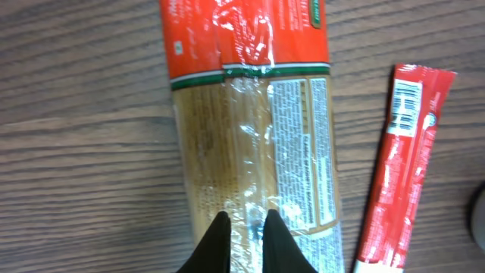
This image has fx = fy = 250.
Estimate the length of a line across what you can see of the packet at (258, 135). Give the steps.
True span ≈ 7.7 cm
Edge pixels: (180, 141), (331, 130)
Span in the image = √((331 - 180)² + (141 - 130)²) = 151 px
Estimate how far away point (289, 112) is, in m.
0.115
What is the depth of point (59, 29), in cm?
13.6
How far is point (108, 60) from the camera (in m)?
0.139
